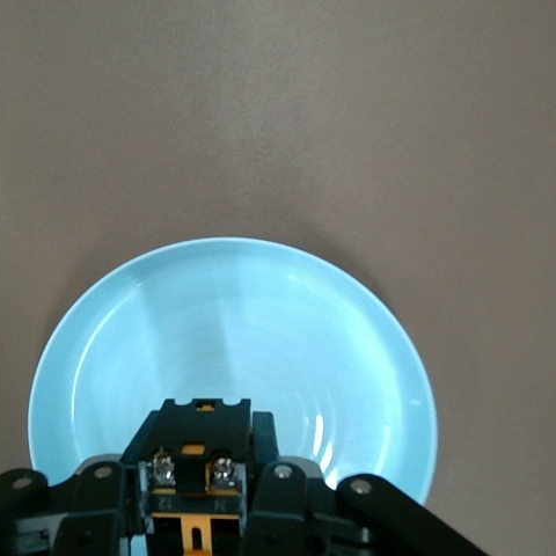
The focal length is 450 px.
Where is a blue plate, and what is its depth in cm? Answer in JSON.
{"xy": [231, 319], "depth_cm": 21.0}
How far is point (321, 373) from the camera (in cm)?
21.1
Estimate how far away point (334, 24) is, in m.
0.194
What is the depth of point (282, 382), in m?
0.213
